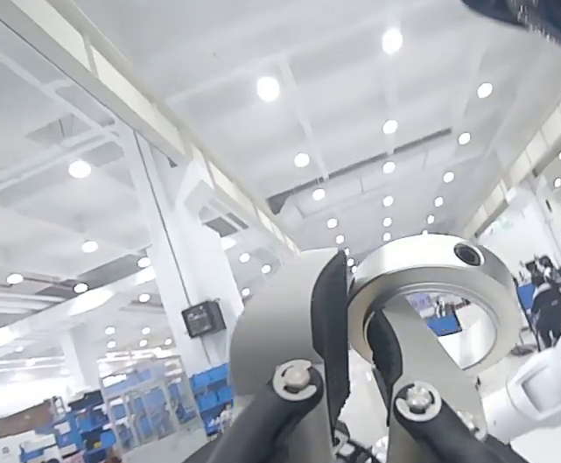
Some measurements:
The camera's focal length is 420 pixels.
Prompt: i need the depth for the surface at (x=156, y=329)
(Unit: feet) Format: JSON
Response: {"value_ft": 25.9}

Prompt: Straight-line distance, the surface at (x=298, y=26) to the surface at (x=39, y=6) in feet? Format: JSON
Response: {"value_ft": 9.6}

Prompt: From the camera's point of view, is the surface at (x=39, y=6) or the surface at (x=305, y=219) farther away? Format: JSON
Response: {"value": "surface at (x=305, y=219)"}

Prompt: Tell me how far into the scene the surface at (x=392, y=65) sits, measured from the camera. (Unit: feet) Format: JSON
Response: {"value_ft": 22.5}

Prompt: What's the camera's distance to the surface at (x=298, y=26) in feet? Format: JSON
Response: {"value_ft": 19.5}

